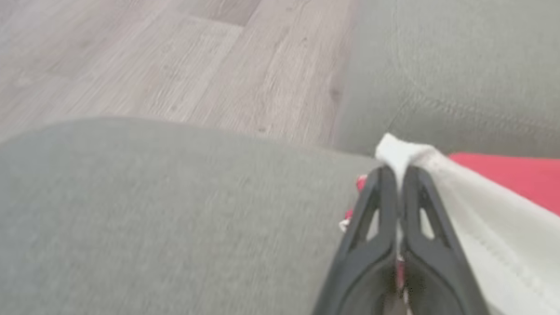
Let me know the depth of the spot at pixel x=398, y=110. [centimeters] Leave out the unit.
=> 44.2
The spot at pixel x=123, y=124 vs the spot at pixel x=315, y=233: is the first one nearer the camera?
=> no
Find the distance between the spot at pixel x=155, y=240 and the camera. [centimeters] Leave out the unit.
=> 24.9
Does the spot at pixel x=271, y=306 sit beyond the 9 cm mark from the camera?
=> yes
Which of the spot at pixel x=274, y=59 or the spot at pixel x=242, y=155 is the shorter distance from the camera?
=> spot at pixel x=242, y=155
